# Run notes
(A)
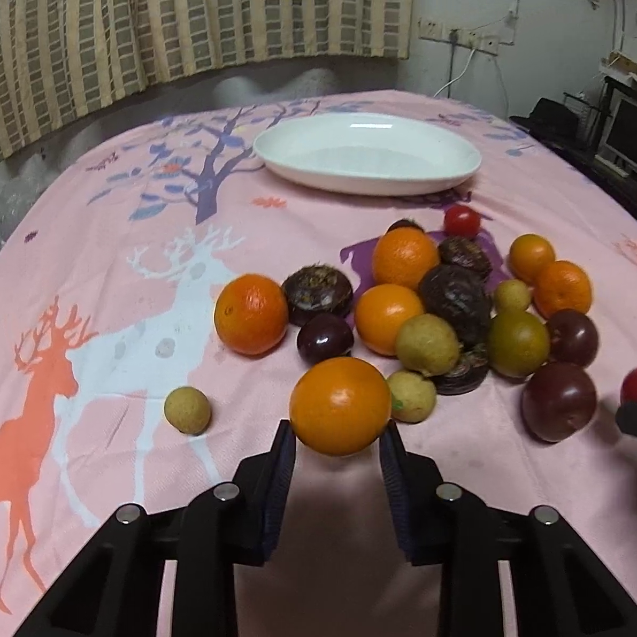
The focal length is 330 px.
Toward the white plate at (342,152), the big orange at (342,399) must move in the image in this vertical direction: up.
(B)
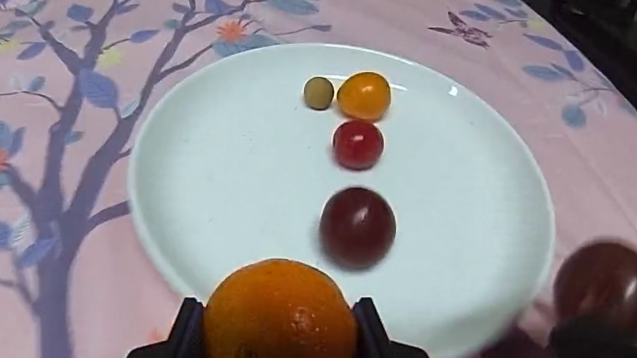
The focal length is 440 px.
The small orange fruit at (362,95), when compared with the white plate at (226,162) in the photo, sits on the right.
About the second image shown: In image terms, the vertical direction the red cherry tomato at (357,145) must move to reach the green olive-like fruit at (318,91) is up.
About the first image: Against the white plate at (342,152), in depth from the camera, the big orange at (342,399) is closer.
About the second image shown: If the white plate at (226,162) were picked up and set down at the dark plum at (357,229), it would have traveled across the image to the right.
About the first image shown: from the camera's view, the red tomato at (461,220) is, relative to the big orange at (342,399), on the right.
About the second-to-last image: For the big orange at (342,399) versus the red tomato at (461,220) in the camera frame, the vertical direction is down.
